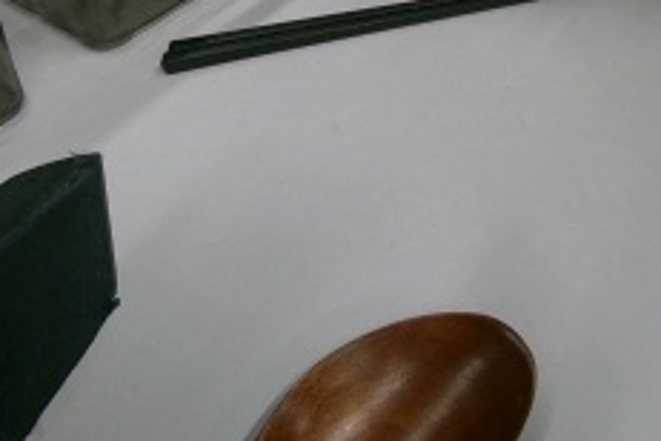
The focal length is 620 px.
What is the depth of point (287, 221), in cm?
19.0
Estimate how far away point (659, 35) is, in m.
0.281
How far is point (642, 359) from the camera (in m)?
0.171
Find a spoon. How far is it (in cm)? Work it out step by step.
Location: (404, 408)
Opposite edges: (287, 395), (533, 395)
Apparent size = 533 - 287 = 246 px
Real size ≈ 5.7 cm
Depth = focal length · real size / apparent size = 620 · 5.7 / 246 = 14.4 cm
